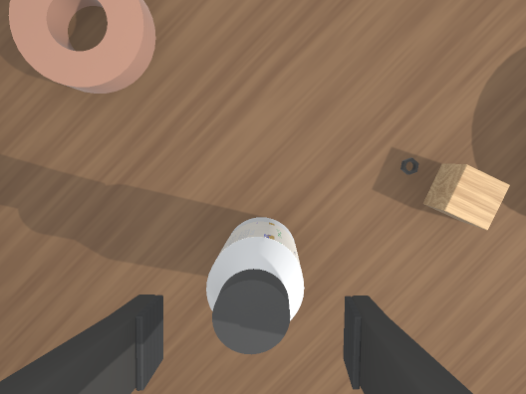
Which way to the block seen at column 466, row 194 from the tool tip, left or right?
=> Right
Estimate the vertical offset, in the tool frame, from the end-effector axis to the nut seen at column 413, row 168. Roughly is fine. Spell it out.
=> Up: six centimetres
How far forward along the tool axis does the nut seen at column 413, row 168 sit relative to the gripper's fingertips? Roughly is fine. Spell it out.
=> Ten centimetres
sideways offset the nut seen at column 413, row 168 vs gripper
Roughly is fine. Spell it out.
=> Right: ten centimetres
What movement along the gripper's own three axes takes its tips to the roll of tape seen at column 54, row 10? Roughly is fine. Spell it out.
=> Left: twelve centimetres / up: fifteen centimetres / forward: eight centimetres
